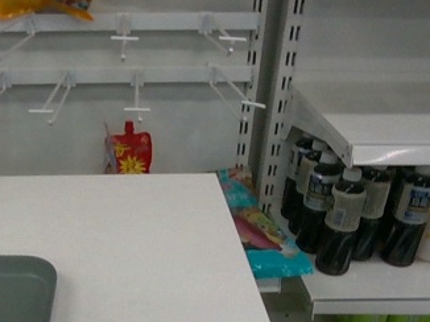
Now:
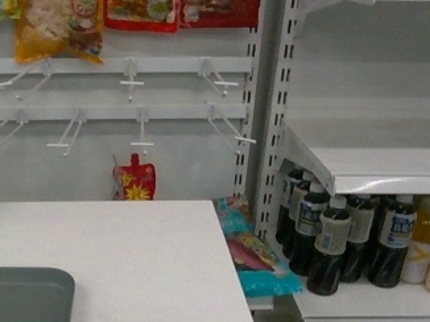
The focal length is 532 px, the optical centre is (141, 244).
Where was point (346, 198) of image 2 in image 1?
[361, 170]
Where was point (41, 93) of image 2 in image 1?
[25, 53]
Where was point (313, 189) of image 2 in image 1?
[323, 160]
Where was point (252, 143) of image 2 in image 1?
[260, 108]
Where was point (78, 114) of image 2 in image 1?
[66, 77]
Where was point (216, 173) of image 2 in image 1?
[218, 142]
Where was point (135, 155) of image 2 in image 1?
[129, 122]
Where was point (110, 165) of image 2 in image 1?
[101, 134]
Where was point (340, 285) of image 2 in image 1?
[352, 264]
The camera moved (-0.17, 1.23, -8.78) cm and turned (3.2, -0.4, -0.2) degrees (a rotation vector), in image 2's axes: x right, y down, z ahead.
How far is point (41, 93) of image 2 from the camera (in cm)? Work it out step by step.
In image 1: (25, 53)
Lens distortion: small
Corrected for the turn = (25, 53) rotated by (-3.2, 0.4, 0.2) degrees = (32, 86)
Parallax in x = 32 - 41 = -9 px, too small to triangulate
Estimated depth ~ 110.5 cm
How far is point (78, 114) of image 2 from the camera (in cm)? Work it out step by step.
In image 1: (66, 77)
Lens distortion: small
Corrected for the turn = (66, 77) rotated by (-3.2, 0.4, 0.2) degrees = (71, 109)
Parallax in x = 71 - 78 = -7 px, too small to triangulate
Estimated depth ~ 112.4 cm
